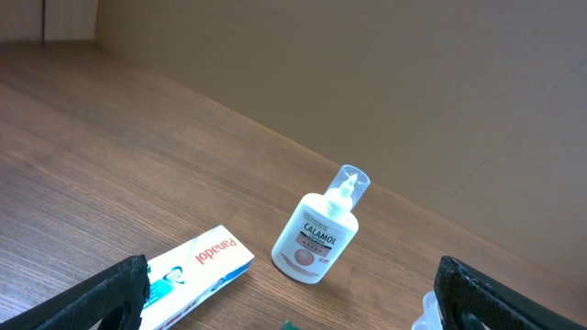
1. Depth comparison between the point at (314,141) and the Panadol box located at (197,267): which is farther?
point at (314,141)
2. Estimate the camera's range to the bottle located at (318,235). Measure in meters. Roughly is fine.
0.29
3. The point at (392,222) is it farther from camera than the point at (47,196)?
yes
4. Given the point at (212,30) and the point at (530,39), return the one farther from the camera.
point at (212,30)
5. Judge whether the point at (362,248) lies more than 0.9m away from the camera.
no
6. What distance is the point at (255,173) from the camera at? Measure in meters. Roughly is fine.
0.47
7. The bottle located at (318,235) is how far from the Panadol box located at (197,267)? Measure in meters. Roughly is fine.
0.11
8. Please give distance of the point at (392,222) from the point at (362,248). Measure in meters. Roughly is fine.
0.13
